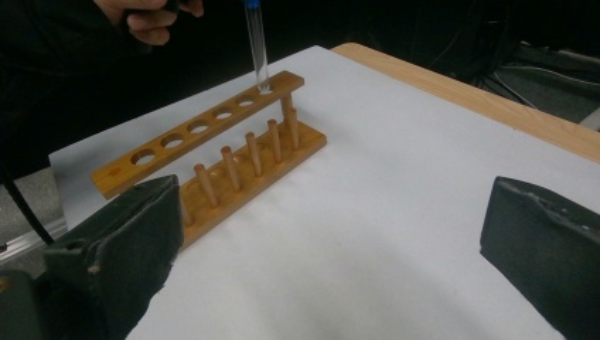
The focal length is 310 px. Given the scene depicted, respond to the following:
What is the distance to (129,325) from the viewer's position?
6.4 centimetres

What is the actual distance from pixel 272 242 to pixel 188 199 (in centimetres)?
10.7

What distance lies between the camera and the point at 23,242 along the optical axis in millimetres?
1125

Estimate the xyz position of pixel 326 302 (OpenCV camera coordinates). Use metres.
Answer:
(0.022, 0.110, 0.255)

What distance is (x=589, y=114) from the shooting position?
1350mm

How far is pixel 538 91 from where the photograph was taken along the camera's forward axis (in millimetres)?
1514

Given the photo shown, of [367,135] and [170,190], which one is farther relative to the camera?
[367,135]

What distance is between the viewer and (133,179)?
0.264 metres

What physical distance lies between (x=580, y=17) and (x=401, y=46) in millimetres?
999

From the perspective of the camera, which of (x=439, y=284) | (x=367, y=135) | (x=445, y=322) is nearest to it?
(x=445, y=322)

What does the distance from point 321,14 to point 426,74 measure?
104.5cm

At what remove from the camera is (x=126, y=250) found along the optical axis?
0.205ft

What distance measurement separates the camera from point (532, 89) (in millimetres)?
1525

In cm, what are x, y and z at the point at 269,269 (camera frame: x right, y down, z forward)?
(-2.7, 9.1, 28.1)

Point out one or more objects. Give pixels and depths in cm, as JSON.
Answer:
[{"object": "tube", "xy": [255, 44], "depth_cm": 30.5}]

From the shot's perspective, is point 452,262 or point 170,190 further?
point 452,262

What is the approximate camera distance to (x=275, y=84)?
0.358 m

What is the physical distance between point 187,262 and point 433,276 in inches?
8.84
